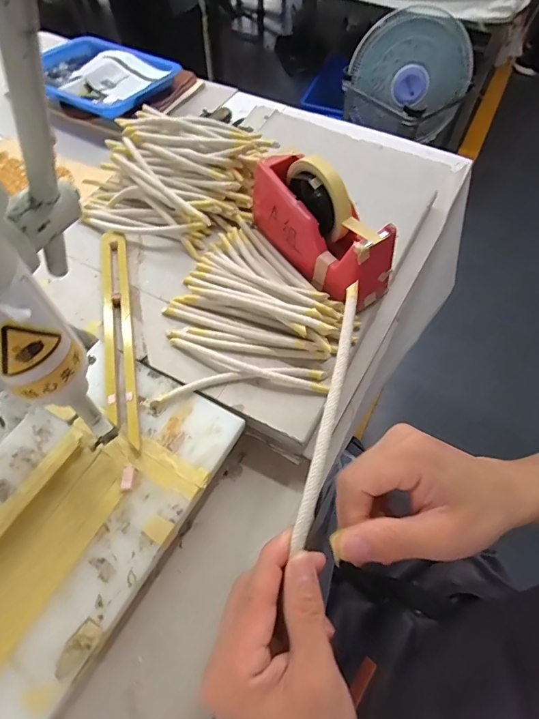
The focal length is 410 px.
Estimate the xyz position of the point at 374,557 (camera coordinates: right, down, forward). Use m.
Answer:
(0.061, 0.114, 0.235)

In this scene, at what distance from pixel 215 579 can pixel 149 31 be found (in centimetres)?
191.7

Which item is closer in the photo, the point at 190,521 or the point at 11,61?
the point at 11,61

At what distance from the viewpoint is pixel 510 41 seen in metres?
1.402

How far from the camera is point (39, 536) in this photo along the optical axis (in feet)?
1.195

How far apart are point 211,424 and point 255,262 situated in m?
0.210

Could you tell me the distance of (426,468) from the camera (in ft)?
0.792

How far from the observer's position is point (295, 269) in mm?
503

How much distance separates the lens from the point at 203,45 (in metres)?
1.657

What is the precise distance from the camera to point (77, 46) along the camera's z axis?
2.820 feet

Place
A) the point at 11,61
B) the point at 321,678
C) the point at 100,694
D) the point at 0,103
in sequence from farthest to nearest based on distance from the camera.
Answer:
the point at 0,103
the point at 100,694
the point at 321,678
the point at 11,61

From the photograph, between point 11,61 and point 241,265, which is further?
point 241,265

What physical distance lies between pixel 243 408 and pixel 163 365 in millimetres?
106

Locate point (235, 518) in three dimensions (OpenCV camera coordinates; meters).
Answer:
(-0.036, 0.170, 0.438)

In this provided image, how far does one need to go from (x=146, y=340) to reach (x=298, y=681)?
0.358 m

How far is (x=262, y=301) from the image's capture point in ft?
1.505

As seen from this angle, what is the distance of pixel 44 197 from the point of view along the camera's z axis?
0.870ft

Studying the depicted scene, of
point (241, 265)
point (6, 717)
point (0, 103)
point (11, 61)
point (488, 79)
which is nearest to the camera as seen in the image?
point (11, 61)

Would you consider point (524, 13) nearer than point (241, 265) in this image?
No

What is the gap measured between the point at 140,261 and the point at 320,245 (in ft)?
0.775

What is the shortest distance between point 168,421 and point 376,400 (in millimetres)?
980

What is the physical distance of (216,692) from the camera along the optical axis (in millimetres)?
205

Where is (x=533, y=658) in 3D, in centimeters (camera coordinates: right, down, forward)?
(17.1, 19.3, 26.4)
